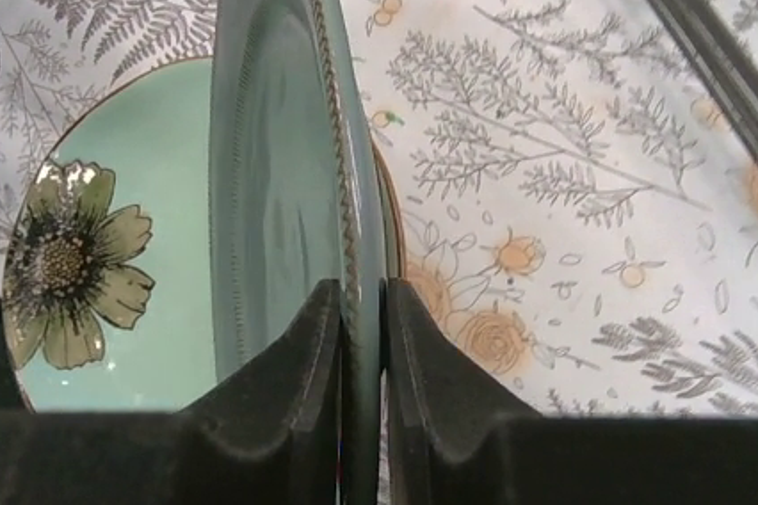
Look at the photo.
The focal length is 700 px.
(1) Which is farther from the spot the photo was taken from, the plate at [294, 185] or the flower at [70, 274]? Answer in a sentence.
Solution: In this photo, of the plate at [294, 185] and the flower at [70, 274], the more distant one is the flower.
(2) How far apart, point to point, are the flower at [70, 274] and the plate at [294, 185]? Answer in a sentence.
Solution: As the crow flies, the flower at [70, 274] to the plate at [294, 185] is 17.8cm.
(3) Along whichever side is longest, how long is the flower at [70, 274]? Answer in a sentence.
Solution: The real-world length of the flower at [70, 274] comes to approximately 9.8cm.
